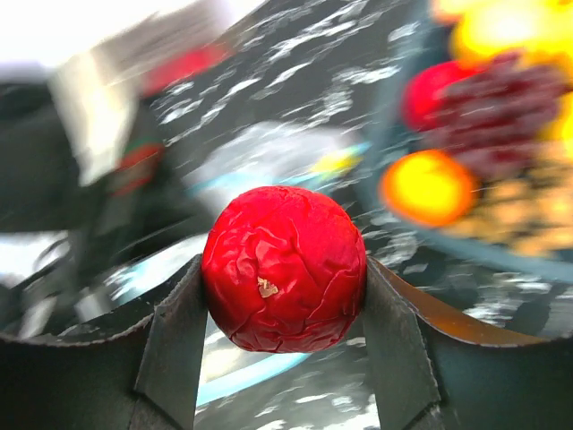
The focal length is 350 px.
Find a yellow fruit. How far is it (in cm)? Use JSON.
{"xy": [498, 26], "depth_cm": 31.6}
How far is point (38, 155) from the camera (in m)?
0.125
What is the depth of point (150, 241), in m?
0.196
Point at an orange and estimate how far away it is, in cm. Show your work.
Position in the image: (426, 185)
Endpoints: (393, 164), (465, 212)
Span in pixels = √((465 − 393)² + (212 − 164)²) = 87 px
Actual span ≈ 8.1 cm
Depth = focal length × actual span / span in pixels = 350 × 8.1 / 87 = 32.6 cm
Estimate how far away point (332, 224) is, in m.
0.123
